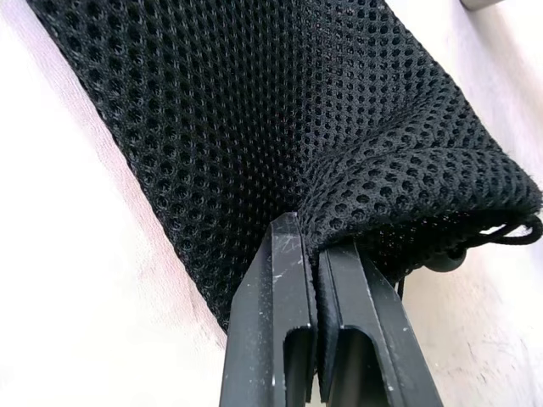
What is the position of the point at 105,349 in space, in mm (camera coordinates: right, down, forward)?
(-38, 33, 76)

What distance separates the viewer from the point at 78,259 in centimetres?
8.2

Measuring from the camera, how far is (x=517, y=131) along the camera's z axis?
0.802 ft

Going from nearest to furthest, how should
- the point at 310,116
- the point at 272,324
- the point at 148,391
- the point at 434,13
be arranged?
the point at 272,324, the point at 148,391, the point at 310,116, the point at 434,13

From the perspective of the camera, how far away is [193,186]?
82 mm

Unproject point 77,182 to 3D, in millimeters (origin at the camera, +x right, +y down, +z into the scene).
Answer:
(-48, -6, 83)

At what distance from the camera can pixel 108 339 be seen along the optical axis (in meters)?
0.077

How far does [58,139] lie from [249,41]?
0.063 meters

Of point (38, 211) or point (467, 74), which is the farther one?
point (467, 74)

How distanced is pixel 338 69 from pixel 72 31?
8.2 centimetres

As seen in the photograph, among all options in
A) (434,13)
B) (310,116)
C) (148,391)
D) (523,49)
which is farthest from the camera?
(523,49)

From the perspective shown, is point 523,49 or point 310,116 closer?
point 310,116

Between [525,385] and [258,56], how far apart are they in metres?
0.253

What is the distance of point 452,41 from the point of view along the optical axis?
197 mm

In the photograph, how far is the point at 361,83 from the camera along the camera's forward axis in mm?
115

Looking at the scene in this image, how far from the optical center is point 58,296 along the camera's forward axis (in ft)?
0.260

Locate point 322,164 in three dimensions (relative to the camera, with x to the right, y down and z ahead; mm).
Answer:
(16, -13, 105)

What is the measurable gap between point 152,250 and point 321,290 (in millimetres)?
47

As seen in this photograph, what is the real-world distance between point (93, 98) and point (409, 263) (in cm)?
9.4

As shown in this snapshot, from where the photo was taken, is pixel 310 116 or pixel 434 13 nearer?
pixel 310 116

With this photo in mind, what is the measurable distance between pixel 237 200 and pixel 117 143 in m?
0.033

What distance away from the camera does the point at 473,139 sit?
0.300ft

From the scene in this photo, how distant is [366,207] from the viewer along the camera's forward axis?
2.69 inches
